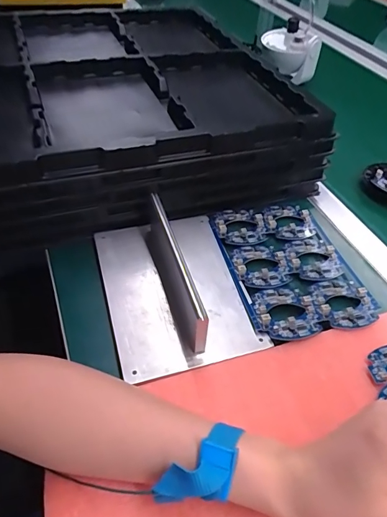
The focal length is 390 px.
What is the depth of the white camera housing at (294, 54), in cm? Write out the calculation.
Opposite edges: (265, 32), (312, 78)
True size ≈ 13.1 cm
Apparent size = √((312 - 265)² + (78 - 32)²) = 66 px
Depth = focal length × true size / apparent size = 390 × 13.1 / 66 = 77.4 cm
